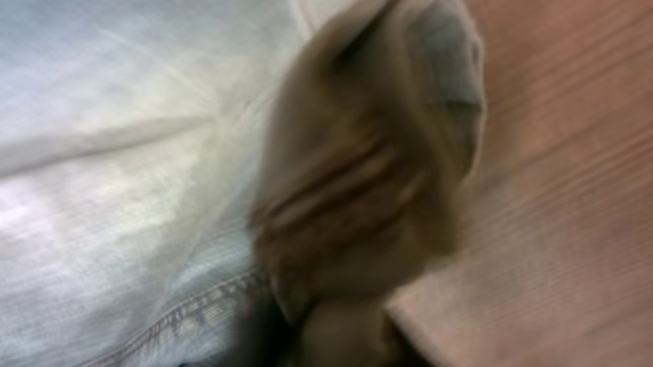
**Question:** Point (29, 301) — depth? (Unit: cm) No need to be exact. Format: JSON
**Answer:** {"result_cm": 22}

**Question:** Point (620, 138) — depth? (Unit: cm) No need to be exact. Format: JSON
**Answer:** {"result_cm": 13}

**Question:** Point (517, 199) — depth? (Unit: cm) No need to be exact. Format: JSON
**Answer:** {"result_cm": 15}

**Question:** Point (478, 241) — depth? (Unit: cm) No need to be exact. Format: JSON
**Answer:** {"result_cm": 16}

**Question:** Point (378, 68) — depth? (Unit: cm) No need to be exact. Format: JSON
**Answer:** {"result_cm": 13}

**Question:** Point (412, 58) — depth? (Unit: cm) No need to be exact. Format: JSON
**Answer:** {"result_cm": 13}

